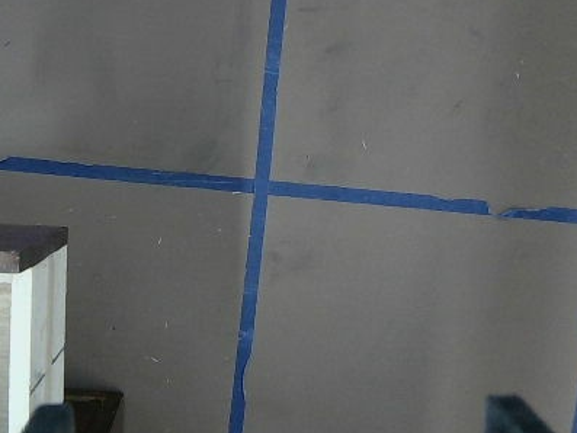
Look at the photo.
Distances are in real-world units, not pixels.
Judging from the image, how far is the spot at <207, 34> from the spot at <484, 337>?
Approximately 28.2 centimeters.
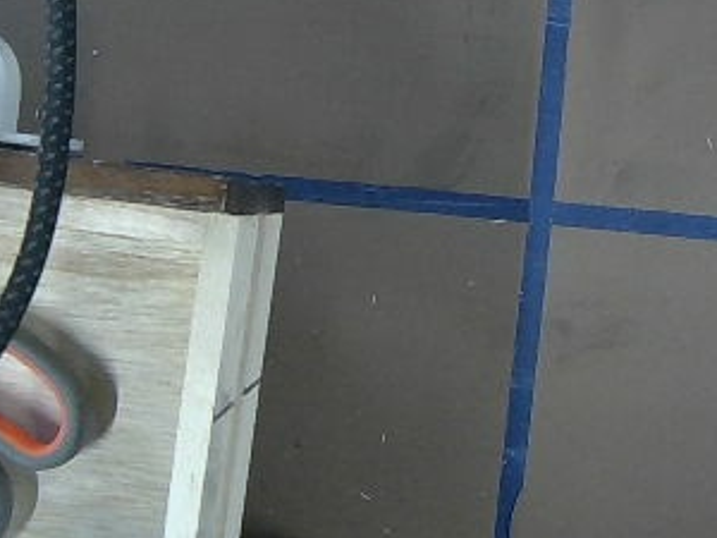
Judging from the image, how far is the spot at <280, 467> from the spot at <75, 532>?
Approximately 13.0 centimeters.
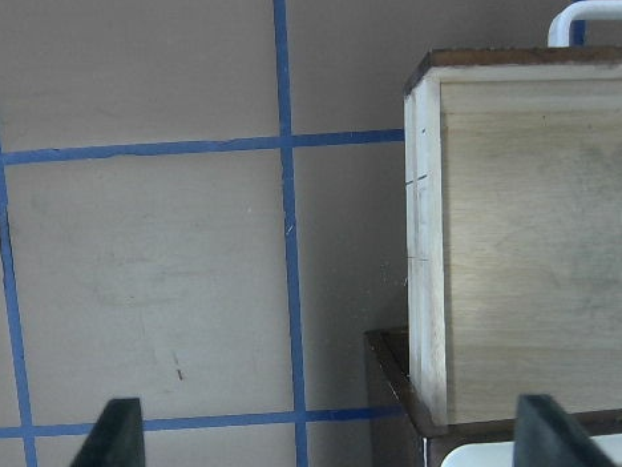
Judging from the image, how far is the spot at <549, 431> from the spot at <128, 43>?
Approximately 46.2 centimeters.
